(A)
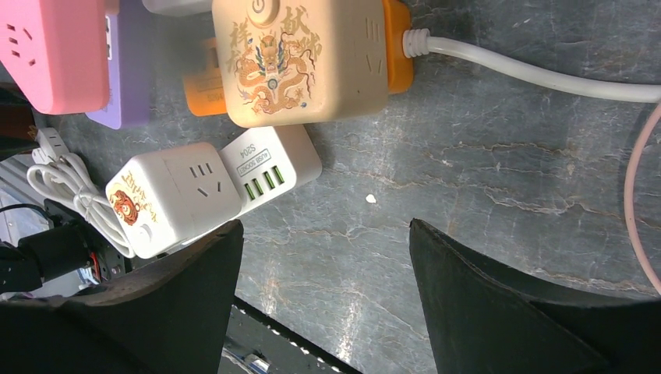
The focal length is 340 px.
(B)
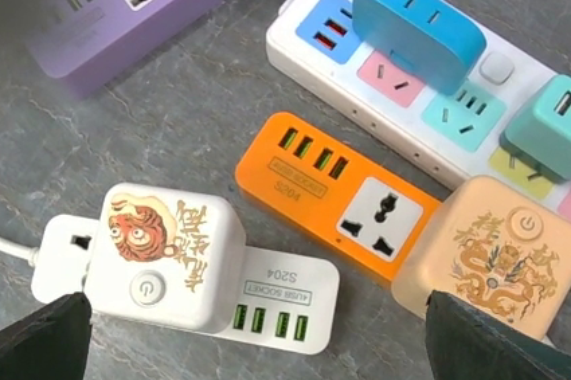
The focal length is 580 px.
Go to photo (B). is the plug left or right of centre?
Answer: right
